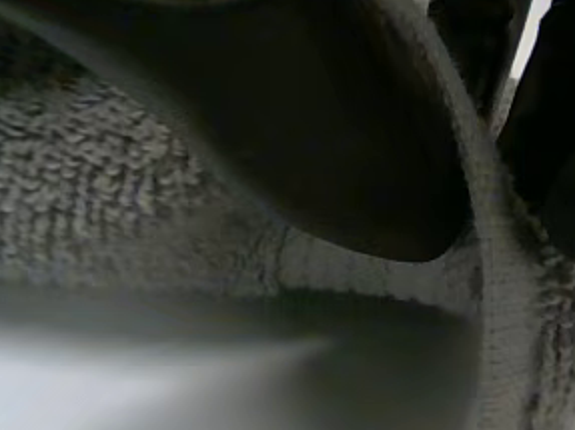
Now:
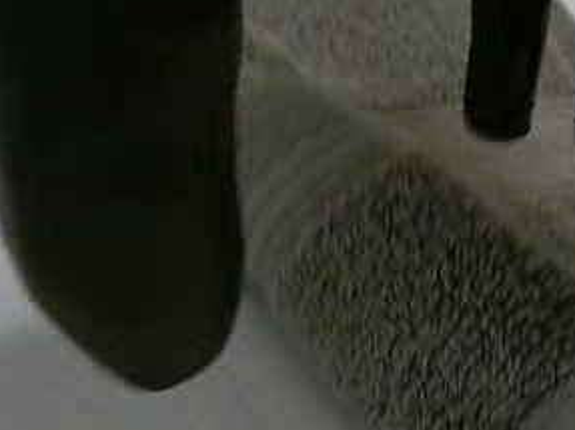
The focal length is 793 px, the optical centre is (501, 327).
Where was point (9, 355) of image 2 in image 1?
out of view
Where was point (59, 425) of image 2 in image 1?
out of view
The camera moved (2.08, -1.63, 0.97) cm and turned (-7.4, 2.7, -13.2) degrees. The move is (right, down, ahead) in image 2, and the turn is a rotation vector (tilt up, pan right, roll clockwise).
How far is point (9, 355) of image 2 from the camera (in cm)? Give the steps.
In image 1: out of view, so can't triangulate
Depth ≈ 12.8 cm
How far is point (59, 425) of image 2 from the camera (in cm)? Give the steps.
In image 1: out of view, so can't triangulate
Depth ≈ 12.8 cm
